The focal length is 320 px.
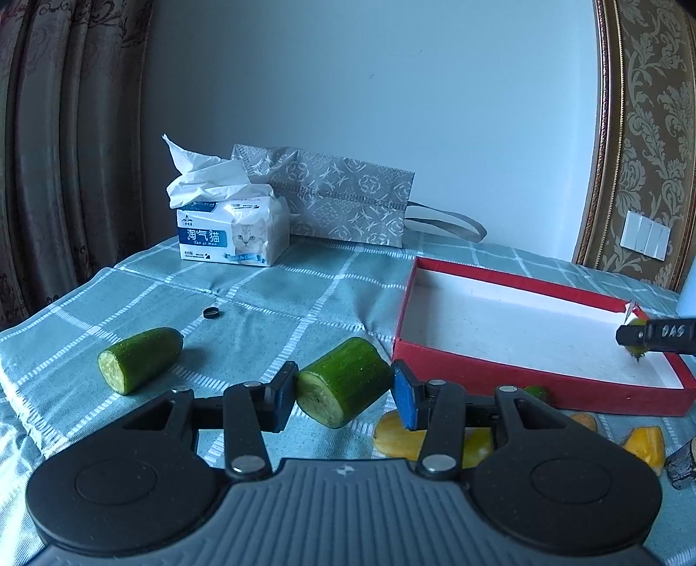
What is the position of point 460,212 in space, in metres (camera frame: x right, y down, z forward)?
(0.277, -0.186, 0.726)

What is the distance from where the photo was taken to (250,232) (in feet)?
1.212

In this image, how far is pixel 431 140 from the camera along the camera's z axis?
0.680 m

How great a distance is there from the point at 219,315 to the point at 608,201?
2.590 ft

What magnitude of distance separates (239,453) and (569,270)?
25.04 inches

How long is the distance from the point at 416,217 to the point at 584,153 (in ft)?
1.511

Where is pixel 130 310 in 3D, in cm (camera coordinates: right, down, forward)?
(-21.4, 2.0, 27.6)

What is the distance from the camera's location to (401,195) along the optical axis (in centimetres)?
46.7

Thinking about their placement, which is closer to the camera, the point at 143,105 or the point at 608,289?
the point at 608,289

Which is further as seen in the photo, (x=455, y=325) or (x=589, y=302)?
(x=589, y=302)

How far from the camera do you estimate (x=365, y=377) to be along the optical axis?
0.437 ft

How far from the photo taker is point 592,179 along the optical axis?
0.529 metres

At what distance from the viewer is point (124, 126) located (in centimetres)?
73.5

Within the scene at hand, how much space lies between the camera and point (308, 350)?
255mm

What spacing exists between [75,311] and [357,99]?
707 mm

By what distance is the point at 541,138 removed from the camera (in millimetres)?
606

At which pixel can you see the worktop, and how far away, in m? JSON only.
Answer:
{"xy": [260, 300], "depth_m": 0.316}

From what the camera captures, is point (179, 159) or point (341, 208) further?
point (341, 208)
